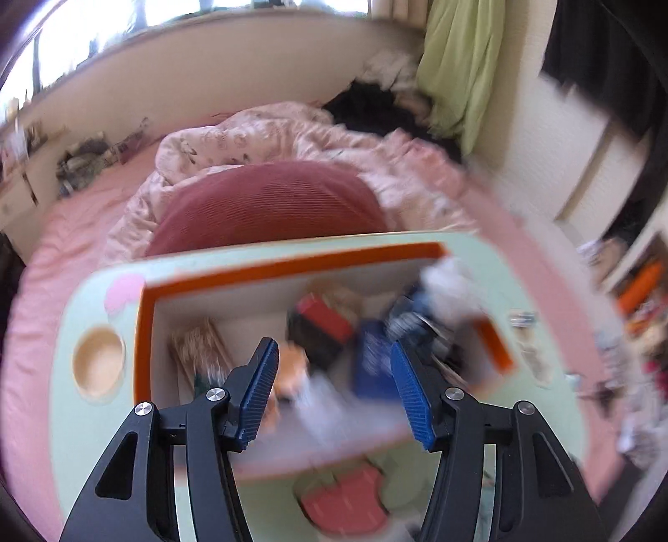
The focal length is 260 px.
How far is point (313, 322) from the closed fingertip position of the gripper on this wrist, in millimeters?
36

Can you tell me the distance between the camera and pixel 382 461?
15.0cm

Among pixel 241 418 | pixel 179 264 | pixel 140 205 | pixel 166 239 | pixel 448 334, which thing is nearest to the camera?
pixel 241 418

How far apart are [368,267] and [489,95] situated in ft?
3.175

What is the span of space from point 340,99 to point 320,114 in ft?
1.171

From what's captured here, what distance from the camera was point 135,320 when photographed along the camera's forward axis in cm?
18.7

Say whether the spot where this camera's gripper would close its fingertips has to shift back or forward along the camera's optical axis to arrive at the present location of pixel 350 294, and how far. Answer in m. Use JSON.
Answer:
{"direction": "forward", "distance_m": 0.075}

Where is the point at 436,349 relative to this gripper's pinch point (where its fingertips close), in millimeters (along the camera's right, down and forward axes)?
(65, 9, 15)

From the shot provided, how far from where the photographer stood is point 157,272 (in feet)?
0.732

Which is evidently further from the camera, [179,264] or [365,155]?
[365,155]

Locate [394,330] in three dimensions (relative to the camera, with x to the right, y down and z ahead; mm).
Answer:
(42, 34, 166)

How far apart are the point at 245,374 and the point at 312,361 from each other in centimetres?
8.5

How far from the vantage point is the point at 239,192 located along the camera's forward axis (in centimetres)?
28.5

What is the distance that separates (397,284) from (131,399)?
10.05 inches

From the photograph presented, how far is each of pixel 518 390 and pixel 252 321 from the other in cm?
26.0

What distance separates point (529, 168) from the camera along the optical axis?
65.8cm

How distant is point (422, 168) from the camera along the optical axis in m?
0.562

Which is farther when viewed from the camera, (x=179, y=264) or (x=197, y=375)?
(x=179, y=264)

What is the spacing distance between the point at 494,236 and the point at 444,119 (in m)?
0.608

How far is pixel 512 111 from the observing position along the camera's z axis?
2.051ft

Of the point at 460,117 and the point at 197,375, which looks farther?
the point at 460,117

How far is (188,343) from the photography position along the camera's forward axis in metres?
0.162

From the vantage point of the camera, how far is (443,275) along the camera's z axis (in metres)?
0.147

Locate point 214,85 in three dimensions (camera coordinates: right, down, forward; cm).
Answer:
(-52.1, -86.1, 80.5)

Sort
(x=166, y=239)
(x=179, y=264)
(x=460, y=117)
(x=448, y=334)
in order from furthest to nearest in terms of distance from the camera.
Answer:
(x=460, y=117) > (x=166, y=239) > (x=179, y=264) > (x=448, y=334)

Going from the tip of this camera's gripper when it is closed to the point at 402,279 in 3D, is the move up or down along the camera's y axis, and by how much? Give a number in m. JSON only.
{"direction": "up", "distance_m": 0.034}

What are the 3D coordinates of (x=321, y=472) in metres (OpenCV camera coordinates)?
(-0.008, 0.135, 0.142)
